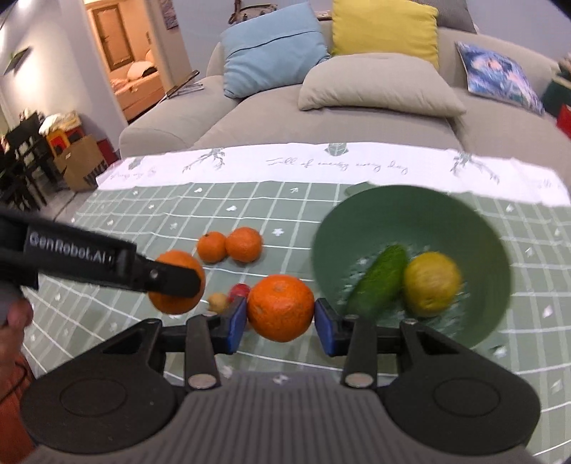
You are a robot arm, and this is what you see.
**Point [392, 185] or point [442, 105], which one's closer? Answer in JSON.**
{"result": "point [392, 185]"}

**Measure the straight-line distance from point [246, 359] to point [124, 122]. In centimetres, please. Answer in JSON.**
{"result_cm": 241.5}

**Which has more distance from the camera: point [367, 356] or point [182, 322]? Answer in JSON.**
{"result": "point [182, 322]"}

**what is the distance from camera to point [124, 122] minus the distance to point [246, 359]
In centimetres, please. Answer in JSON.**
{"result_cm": 164.3}

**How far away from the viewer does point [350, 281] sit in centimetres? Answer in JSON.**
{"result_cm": 29.4}

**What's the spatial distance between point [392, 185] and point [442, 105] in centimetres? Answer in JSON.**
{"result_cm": 44.4}

